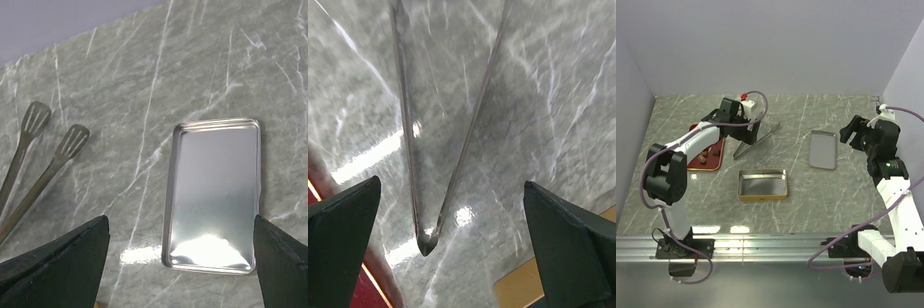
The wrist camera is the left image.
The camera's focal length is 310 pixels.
Question: Fingertips to the lid located at x=215, y=196, what's the distance? Use inches. Reply in plain English.
Answer: 9.6 inches away.

